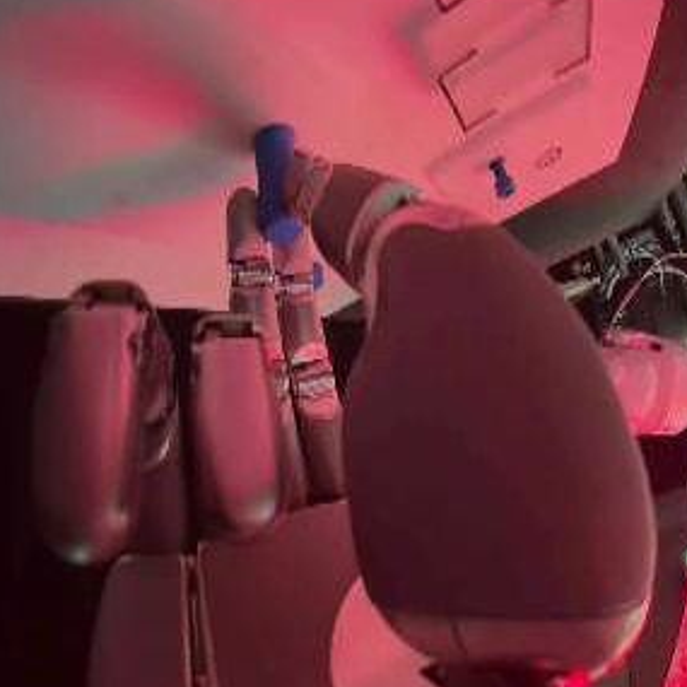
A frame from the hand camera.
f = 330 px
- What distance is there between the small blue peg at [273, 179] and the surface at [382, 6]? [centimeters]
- around 7 cm
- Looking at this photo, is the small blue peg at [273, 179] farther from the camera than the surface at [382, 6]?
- yes
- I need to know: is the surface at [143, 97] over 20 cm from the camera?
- no
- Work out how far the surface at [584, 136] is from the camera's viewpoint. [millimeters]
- around 182 mm
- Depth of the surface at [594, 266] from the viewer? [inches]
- around 49 in
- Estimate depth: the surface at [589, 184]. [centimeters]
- around 27 cm
